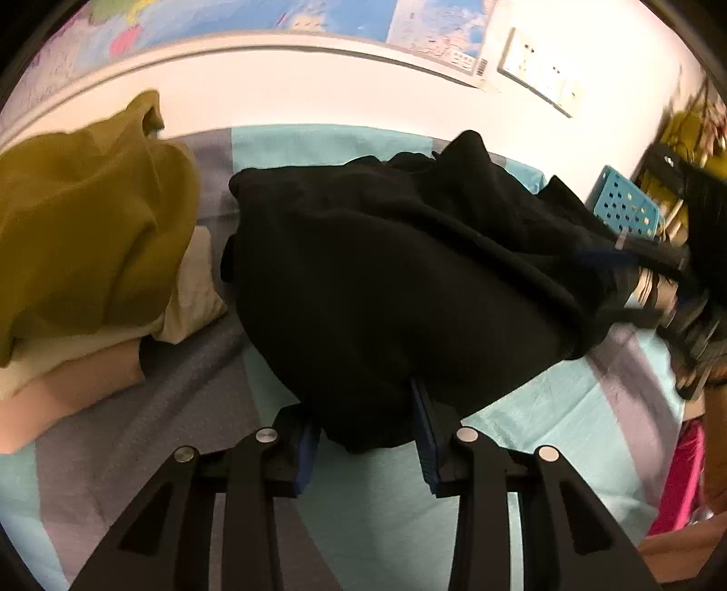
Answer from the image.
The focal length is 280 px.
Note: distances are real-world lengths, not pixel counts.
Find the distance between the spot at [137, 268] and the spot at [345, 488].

Roughly 13.2 cm.

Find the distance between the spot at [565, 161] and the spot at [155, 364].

Roughly 76.5 cm.

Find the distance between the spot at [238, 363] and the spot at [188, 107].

Roughly 27.5 cm.

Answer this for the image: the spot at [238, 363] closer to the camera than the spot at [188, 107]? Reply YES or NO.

YES.

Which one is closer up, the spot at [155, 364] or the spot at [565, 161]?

The spot at [155, 364].

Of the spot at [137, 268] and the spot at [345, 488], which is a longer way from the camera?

The spot at [345, 488].

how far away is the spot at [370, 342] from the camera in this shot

Roughly 10.7 cm.

